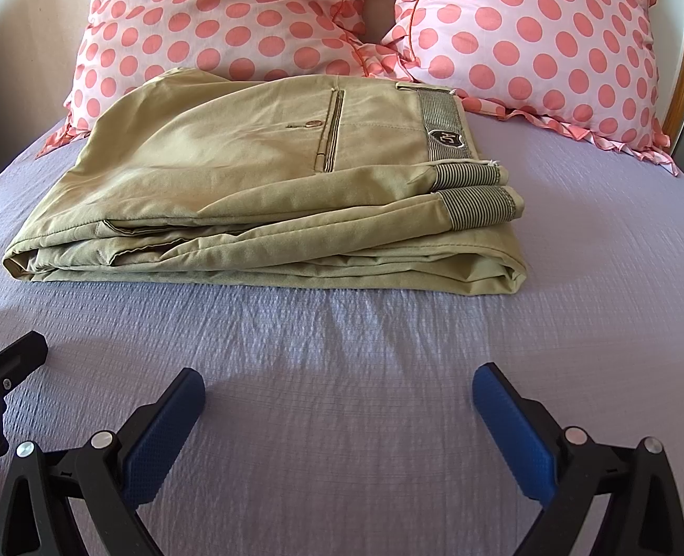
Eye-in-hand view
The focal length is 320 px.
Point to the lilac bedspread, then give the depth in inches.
(340, 356), 5 in

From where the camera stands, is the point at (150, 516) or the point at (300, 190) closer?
The point at (150, 516).

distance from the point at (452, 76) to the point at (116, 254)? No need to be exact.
Approx. 13 in.

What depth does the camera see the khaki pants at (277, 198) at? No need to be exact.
Approx. 5 in.

